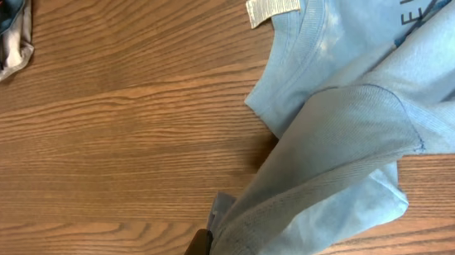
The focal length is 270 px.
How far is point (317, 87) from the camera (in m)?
0.245
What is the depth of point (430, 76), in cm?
20.8
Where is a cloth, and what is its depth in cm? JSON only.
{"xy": [392, 112], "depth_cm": 21.2}
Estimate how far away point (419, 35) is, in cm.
20.7
